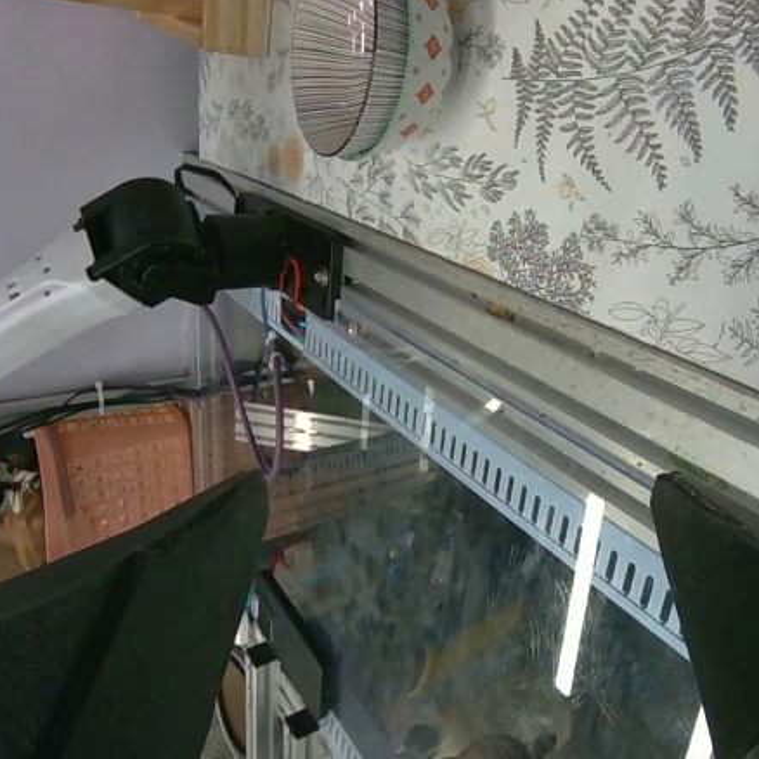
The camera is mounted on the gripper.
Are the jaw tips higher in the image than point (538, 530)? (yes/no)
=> yes
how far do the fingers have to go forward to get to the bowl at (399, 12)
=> about 248 mm
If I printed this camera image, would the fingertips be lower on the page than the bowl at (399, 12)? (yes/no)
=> yes
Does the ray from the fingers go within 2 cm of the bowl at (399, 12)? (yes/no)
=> no
